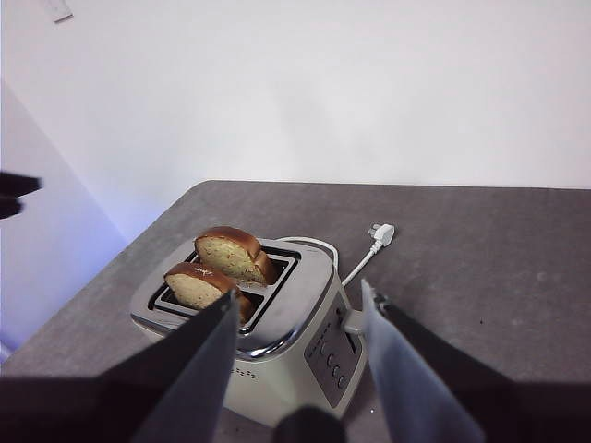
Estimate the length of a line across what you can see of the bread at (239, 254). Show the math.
True span ≈ 10.7 cm
Edges: (199, 235), (275, 272)
Span in the image = √((275 - 199)² + (272 - 235)²) = 85 px
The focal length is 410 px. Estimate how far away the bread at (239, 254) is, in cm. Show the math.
Distance = focal length · true span / span in the image = 410 · 10.7 / 85 = 51.6 cm
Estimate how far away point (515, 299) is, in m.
0.552
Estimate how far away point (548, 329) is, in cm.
50.5
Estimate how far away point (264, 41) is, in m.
0.795
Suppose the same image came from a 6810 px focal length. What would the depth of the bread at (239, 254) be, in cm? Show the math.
Distance = focal length · true span / span in the image = 6810 · 10.7 / 85 = 857.3 cm
